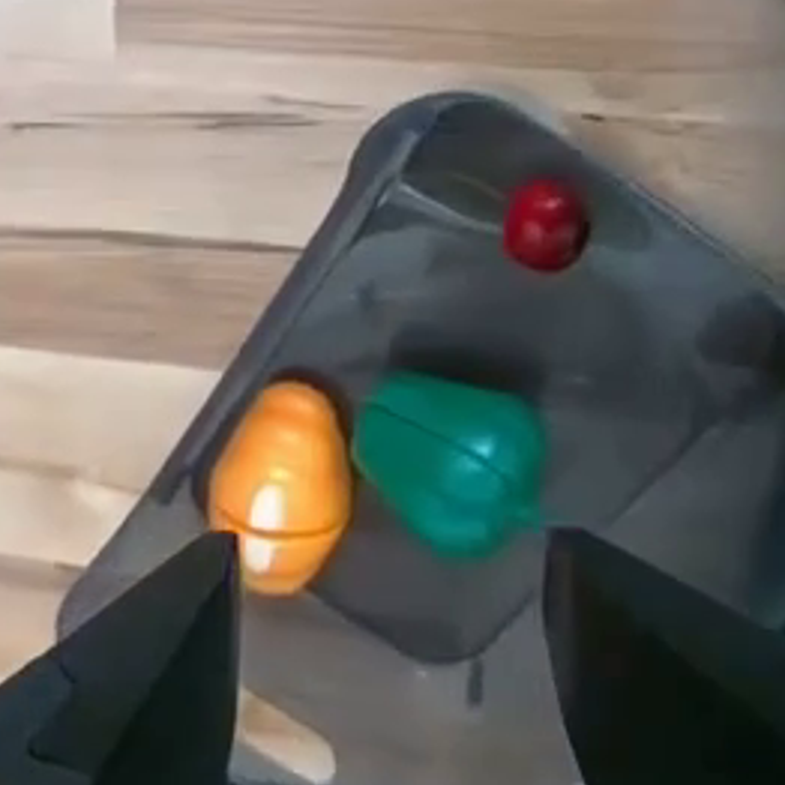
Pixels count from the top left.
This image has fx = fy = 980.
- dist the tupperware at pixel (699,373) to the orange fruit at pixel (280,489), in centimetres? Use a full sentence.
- A string stretched from the tupperware to the orange fruit would measure 12.8 cm.
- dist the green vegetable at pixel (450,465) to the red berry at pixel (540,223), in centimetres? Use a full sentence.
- A string stretched from the green vegetable to the red berry would measure 6.8 cm.
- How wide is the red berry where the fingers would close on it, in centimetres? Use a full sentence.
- The estimated width of the red berry is 2.1 cm.
